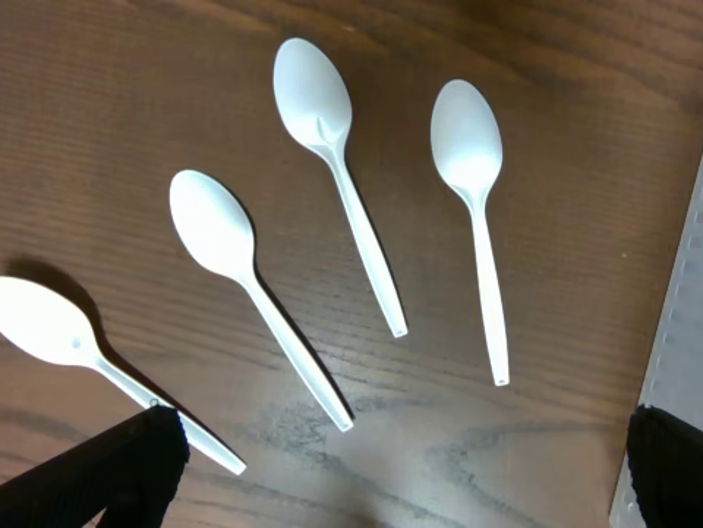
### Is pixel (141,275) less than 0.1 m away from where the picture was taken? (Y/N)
N

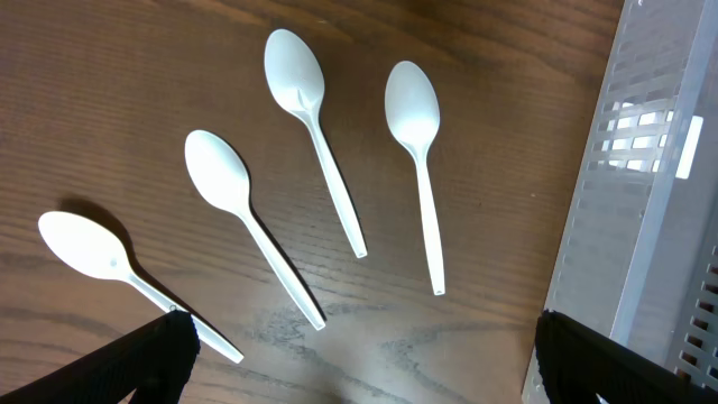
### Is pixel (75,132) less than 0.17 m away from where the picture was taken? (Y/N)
N

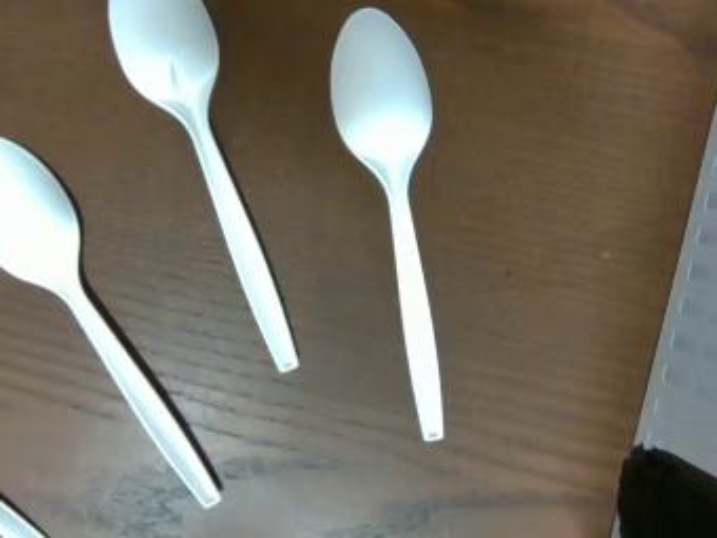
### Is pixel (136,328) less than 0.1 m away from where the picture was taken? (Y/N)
N

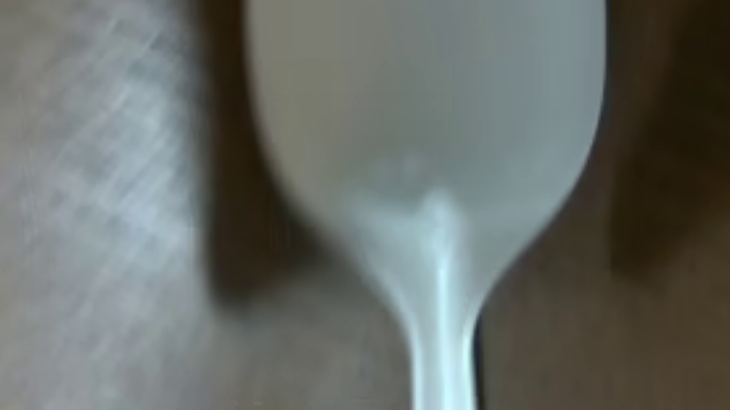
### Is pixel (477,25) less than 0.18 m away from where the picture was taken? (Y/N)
Y

